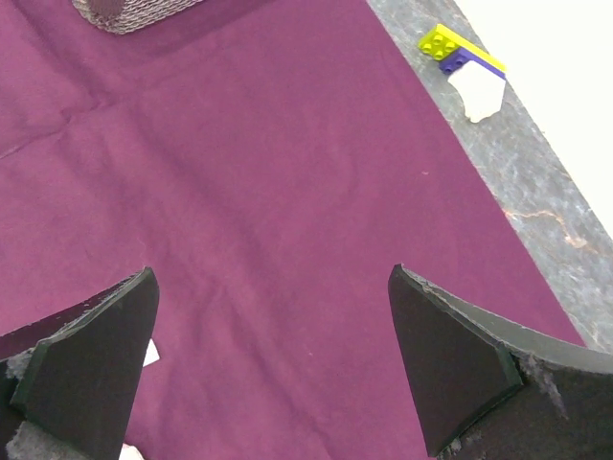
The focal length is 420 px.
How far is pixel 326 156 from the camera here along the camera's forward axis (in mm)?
388

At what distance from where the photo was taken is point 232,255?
33.7 cm

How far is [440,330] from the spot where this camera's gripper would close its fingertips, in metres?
0.06

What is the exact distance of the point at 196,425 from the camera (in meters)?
0.30

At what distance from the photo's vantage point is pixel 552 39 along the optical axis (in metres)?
0.47

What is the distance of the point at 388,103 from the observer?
1.402 ft

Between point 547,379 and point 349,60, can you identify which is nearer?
point 547,379

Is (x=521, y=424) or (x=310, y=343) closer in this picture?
(x=521, y=424)

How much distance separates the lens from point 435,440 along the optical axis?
111mm

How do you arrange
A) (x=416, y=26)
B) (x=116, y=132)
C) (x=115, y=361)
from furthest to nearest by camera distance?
(x=416, y=26)
(x=116, y=132)
(x=115, y=361)

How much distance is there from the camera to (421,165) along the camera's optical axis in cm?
43.3

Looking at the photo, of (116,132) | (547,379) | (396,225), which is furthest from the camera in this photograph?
(396,225)

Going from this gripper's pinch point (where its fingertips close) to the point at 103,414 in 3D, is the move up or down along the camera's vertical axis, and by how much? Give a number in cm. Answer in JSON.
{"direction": "down", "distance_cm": 2.9}

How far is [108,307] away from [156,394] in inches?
8.94

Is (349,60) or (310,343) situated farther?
(349,60)

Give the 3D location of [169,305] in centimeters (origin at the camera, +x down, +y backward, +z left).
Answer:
(5.8, -31.0, 10.5)

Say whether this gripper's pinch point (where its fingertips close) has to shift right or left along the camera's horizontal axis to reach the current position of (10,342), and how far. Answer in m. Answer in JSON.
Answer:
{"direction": "left", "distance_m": 0.047}

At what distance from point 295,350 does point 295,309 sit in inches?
1.34

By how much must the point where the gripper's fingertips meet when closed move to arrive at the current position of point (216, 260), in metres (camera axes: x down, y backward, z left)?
(0.007, -0.182, 0.060)

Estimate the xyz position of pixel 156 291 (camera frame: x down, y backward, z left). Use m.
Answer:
(0.022, -0.147, 0.054)

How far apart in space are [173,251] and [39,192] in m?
0.10

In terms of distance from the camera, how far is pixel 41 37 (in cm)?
30.1

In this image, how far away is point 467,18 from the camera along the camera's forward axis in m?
0.50

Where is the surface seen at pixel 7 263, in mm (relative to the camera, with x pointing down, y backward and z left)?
(23, -270, 207)

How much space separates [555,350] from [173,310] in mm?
277

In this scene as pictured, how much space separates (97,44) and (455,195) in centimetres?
36.4

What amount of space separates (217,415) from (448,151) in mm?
342
